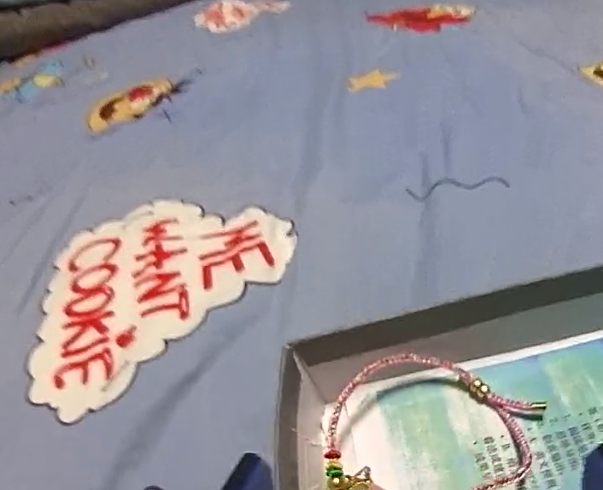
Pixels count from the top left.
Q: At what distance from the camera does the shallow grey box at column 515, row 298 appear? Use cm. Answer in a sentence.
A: In this image, the depth of the shallow grey box at column 515, row 298 is roughly 17.6 cm.
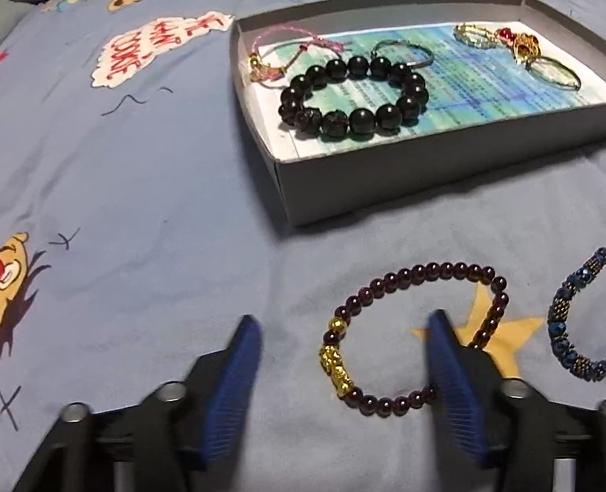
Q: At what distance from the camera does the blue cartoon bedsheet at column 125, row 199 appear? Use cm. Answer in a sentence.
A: In this image, the depth of the blue cartoon bedsheet at column 125, row 199 is roughly 17.4 cm.
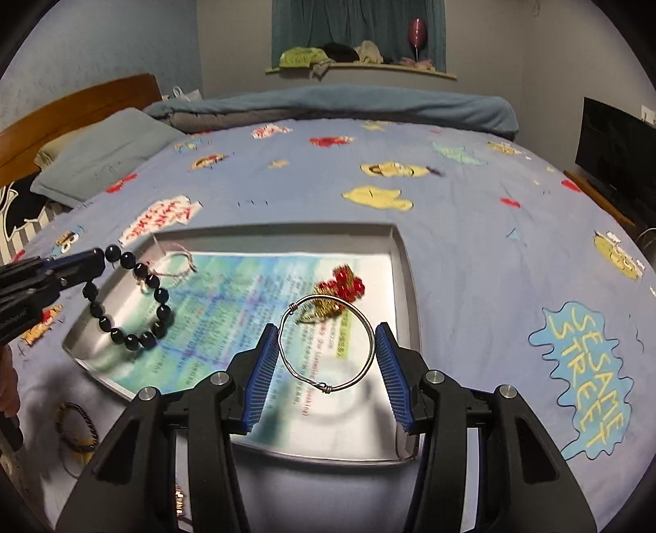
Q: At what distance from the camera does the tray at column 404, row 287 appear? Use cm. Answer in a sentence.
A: In this image, the depth of the tray at column 404, row 287 is roughly 17.3 cm.
